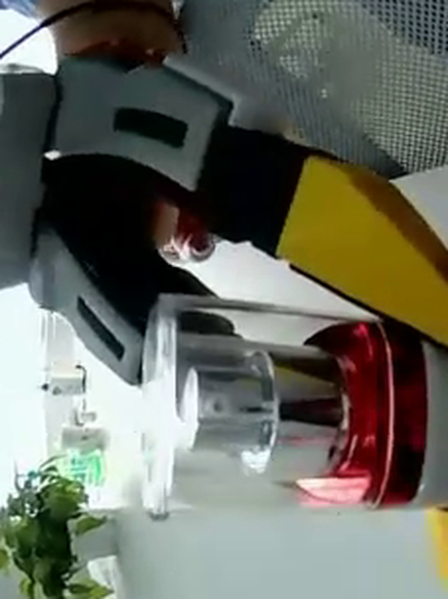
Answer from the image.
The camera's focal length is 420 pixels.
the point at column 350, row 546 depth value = 23.5 centimeters
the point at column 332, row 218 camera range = 7.0 centimeters
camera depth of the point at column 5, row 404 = 211.0 centimeters
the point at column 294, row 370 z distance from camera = 7.2 centimeters
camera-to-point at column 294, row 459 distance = 6.8 centimeters
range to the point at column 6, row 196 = 11.2 centimeters
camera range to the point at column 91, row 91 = 9.8 centimeters
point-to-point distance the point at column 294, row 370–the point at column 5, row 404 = 245.9 centimeters
